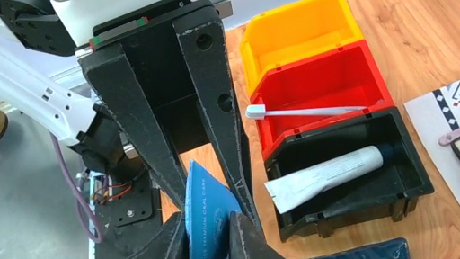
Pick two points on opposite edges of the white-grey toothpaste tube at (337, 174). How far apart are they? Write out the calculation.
True size ≈ 16.8 cm
Opposite edges: (272, 198), (392, 155)
Apparent size = sqrt((392 - 272)^2 + (198 - 155)^2) = 127 px
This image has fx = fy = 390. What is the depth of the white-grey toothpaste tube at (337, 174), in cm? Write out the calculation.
Depth = focal length * true size / apparent size = 390 * 16.8 / 127 = 51.6 cm
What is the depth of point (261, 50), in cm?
67.7
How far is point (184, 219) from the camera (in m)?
0.127
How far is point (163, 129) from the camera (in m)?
0.213
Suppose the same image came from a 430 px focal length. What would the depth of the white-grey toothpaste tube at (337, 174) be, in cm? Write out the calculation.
Depth = focal length * true size / apparent size = 430 * 16.8 / 127 = 56.9 cm
